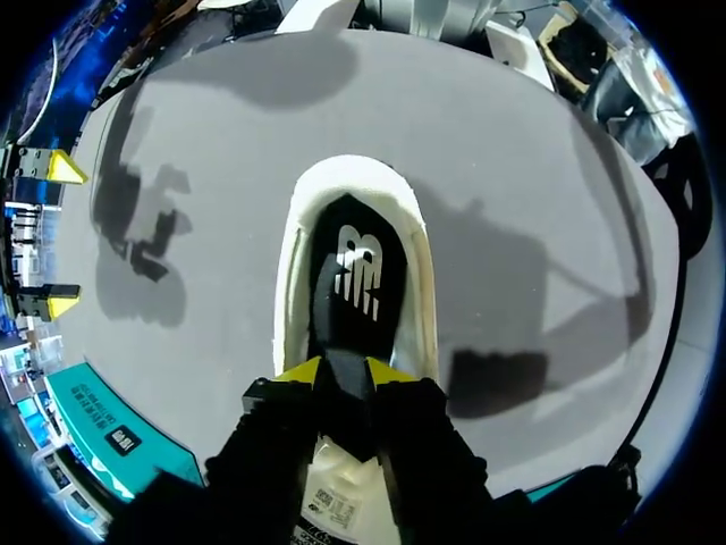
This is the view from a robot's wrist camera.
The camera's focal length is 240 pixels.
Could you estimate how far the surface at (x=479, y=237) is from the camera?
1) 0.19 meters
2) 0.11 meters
1
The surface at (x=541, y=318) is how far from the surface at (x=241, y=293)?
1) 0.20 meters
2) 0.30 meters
2
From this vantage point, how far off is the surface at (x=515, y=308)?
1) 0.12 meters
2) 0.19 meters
2
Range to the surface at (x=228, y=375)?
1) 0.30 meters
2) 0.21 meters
2
